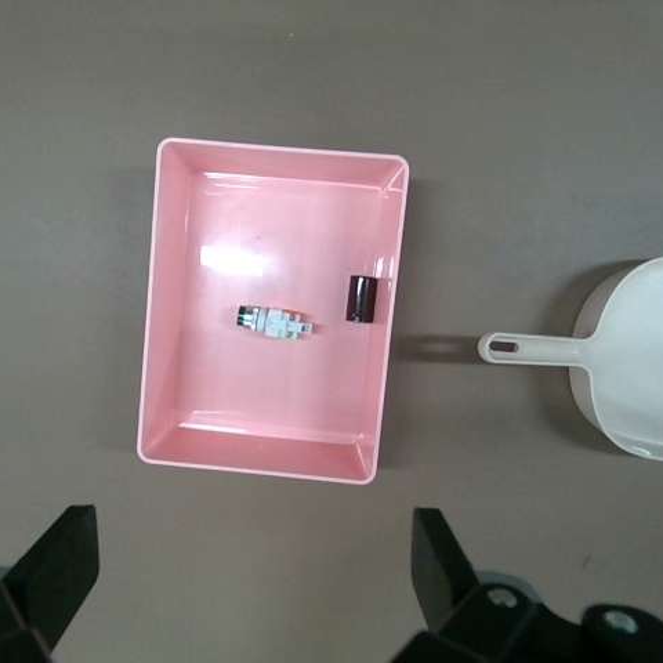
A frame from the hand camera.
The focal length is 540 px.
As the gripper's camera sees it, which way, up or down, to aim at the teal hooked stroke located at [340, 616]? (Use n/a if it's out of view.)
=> n/a
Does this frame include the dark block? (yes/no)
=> yes
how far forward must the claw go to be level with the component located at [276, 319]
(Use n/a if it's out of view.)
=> I'd say 43.4 cm.
